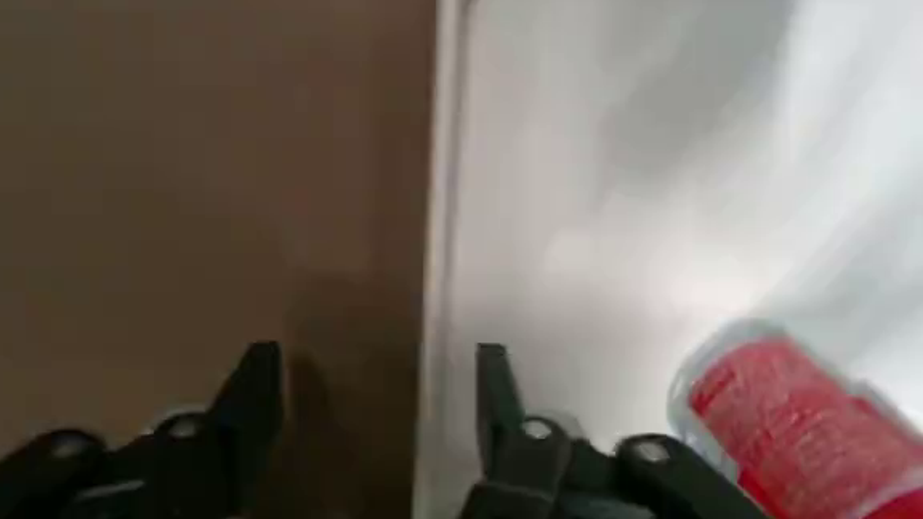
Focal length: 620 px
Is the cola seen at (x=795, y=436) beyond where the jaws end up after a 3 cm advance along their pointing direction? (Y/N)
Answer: N.
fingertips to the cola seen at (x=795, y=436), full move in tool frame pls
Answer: Go 11.3 cm to the right, 2.3 cm down and 1.1 cm forward.
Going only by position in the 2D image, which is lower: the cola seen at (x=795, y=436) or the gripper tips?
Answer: In the 2D image, the cola seen at (x=795, y=436) appears lower than the gripper tips.
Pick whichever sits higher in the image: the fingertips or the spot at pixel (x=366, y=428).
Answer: In the image, the fingertips appear higher than the spot at pixel (x=366, y=428).
